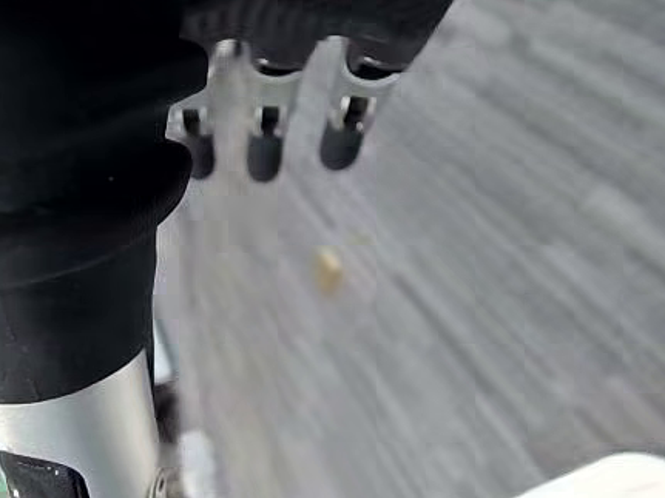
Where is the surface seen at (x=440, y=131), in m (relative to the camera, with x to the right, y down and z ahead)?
(0.214, -0.240, 0.986)

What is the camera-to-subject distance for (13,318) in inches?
2.29

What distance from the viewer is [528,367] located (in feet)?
3.042

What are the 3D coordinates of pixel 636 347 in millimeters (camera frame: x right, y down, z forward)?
(433, 142, 752)

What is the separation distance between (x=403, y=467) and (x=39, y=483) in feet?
4.779

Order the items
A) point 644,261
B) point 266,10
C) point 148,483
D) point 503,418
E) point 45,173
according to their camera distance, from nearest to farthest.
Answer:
point 45,173, point 266,10, point 148,483, point 644,261, point 503,418

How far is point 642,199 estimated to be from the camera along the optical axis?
2.315ft

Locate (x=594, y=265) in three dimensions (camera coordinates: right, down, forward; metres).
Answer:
(0.393, 0.024, 0.780)

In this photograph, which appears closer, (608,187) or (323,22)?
(323,22)

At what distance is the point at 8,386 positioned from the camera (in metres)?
0.065

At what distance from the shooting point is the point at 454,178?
0.980m

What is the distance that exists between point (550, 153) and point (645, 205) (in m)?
0.158

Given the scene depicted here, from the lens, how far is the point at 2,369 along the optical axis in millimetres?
62

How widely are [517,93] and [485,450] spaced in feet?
2.418

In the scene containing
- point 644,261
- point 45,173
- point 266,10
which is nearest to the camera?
point 45,173

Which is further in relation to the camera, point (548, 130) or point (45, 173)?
point (548, 130)

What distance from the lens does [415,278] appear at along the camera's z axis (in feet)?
3.805

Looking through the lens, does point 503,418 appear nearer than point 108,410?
No

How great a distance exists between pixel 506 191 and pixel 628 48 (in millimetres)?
278

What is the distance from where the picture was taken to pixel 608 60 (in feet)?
2.304

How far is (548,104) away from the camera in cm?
78.4
